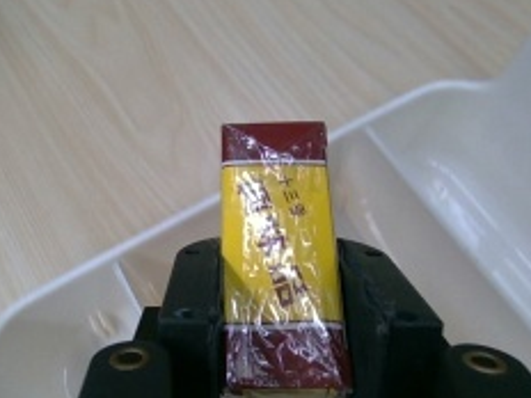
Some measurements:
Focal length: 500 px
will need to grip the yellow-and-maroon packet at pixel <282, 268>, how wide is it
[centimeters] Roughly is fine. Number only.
2

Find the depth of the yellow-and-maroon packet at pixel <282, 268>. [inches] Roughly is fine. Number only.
4

